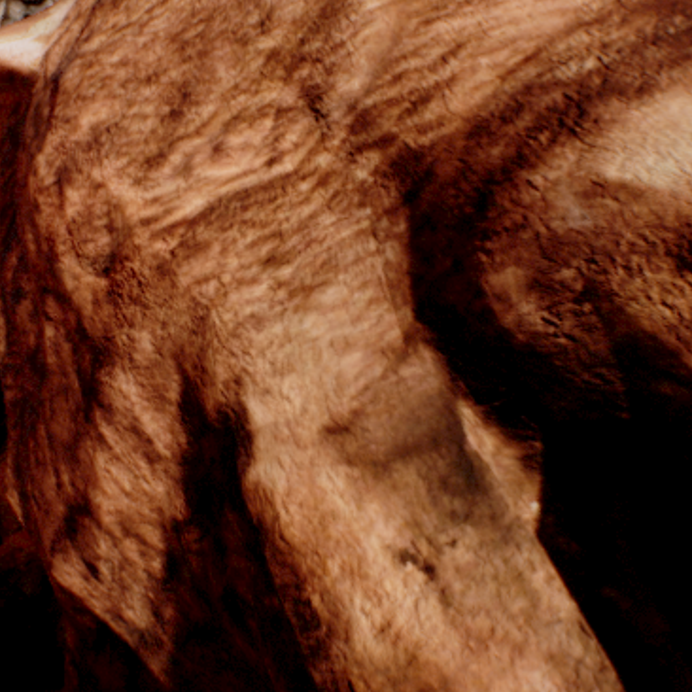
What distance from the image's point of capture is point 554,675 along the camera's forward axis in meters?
3.65

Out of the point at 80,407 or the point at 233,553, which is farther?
the point at 80,407

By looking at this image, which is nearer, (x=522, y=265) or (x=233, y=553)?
(x=522, y=265)

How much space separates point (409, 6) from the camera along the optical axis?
4.68 m

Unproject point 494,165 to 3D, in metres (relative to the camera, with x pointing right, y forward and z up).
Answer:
(0.95, 4.02, 1.19)

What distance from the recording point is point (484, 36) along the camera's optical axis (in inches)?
177

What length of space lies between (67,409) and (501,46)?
16.6ft

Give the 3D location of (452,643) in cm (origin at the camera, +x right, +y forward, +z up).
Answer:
(59, 371, -170)

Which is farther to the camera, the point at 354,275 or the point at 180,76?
the point at 180,76

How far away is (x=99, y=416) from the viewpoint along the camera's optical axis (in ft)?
17.5

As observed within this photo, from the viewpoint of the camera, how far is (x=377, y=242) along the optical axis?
4550mm

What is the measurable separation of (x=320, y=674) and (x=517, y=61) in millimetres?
4263

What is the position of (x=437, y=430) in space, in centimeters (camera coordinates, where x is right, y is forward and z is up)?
(58, 415, -54)

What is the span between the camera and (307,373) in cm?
419

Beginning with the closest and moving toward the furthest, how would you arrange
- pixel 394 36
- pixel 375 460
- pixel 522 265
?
1. pixel 522 265
2. pixel 375 460
3. pixel 394 36

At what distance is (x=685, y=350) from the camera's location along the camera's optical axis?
3.30 meters

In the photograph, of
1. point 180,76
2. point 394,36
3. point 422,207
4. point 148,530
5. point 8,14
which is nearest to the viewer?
point 422,207

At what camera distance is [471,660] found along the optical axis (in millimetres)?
3674

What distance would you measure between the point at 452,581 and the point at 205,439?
2.09 m

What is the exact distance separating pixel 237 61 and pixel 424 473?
12.0 ft

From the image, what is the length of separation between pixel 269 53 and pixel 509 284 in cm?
287

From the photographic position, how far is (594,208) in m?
3.60

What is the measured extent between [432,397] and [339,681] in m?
1.81
